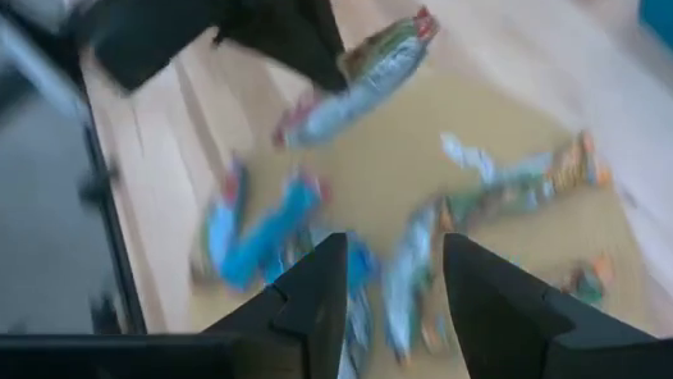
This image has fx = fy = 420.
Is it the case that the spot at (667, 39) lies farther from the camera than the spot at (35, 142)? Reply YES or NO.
NO.

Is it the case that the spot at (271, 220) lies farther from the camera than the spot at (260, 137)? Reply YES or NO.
NO.

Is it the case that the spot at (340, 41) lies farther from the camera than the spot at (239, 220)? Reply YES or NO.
NO.

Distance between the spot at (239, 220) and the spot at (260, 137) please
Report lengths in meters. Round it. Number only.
0.09

